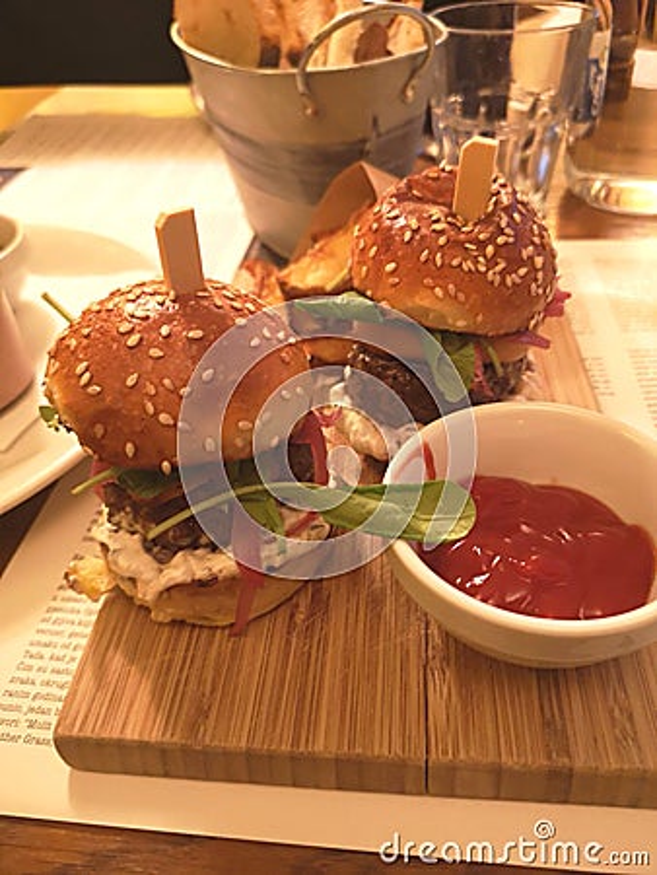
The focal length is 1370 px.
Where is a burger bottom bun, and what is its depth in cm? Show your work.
Position in the image: (183, 594)
Edges: (69, 582), (296, 592)
Apparent size = √((296 - 69)² + (592 - 582)²) = 227 px
True size ≈ 6.6 cm
Distance = focal length · true size / apparent size = 1370 · 6.6 / 227 = 39.8 cm
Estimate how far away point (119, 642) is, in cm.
39.3
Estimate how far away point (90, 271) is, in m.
0.570
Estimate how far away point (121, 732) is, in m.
0.368
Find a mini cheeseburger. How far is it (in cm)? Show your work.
Position in the image: (142, 455)
Edges: (154, 280), (193, 623)
Apparent size = √((193 - 154)² + (623 - 280)²) = 345 px
True size ≈ 9.6 cm
Distance = focal length · true size / apparent size = 1370 · 9.6 / 345 = 38.1 cm
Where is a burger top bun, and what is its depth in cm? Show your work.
Position in the image: (158, 368)
Edges: (47, 395), (300, 345)
Apparent size = √((300 - 47)² + (395 - 345)²) = 258 px
True size ≈ 7.1 cm
Distance = focal length · true size / apparent size = 1370 · 7.1 / 258 = 37.7 cm
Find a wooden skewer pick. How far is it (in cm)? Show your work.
Position in the image: (475, 177)
Edges: (467, 220), (483, 137)
Apparent size = √((483 - 467)² + (220 - 137)²) = 85 px
True size ≈ 2.6 cm
Distance = focal length · true size / apparent size = 1370 · 2.6 / 85 = 41.9 cm
